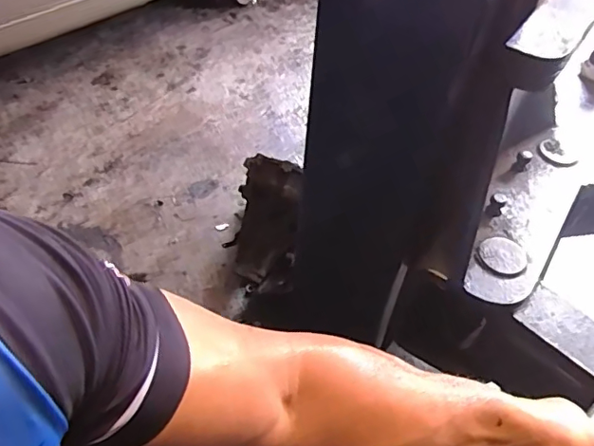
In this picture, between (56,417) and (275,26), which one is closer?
(56,417)

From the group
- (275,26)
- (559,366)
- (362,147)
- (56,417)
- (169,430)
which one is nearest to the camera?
(56,417)

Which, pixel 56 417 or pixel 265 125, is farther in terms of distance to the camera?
pixel 265 125

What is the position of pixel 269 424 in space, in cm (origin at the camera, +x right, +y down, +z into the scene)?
(-1.8, 13.3, 34.9)

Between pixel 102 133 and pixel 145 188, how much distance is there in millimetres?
236

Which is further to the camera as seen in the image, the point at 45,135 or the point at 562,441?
the point at 45,135

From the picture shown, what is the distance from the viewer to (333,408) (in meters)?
0.38

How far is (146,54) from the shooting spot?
1672mm

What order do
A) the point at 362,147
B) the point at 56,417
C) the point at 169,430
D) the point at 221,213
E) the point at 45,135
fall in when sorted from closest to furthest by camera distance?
the point at 56,417 < the point at 169,430 < the point at 362,147 < the point at 221,213 < the point at 45,135

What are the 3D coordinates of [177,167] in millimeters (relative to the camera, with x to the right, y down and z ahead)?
(-300, -140, 1340)

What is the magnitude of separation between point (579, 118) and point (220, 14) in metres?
1.28

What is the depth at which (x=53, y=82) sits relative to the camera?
1.53m

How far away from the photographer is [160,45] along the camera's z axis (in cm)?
171.5

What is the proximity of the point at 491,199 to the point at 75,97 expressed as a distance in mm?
1247

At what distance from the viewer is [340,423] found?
0.38 meters

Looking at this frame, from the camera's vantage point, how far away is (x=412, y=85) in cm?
59.6

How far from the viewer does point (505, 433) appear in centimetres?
44.2

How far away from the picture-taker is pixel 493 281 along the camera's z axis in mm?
603

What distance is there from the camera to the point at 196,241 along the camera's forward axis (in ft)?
3.89

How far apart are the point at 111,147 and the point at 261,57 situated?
648mm

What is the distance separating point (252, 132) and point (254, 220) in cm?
45.8

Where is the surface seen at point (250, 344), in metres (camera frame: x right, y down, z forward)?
(-0.032, 0.083, 0.360)

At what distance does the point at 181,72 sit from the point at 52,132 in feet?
1.44
